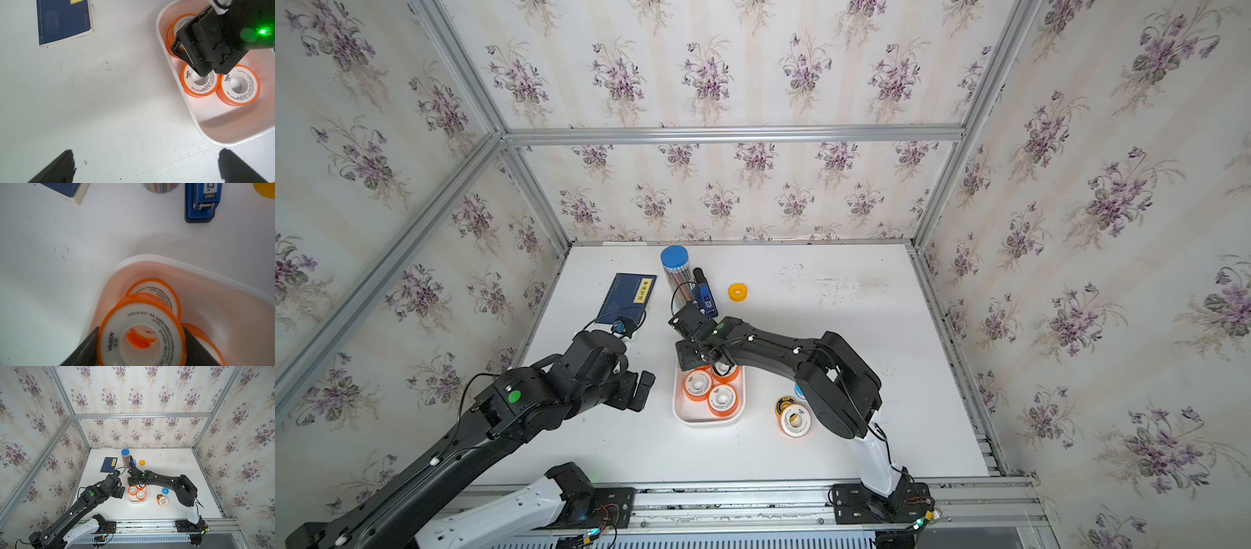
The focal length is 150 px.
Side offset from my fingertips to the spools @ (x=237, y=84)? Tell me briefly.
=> Relative to the jaws, the side-to-side position of the spools @ (x=237, y=84) is 6.7 inches right.
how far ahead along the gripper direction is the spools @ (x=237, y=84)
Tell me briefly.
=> Looking down the gripper's axis, the fingertips are behind the spools @ (x=237, y=84) by 7.3 inches.
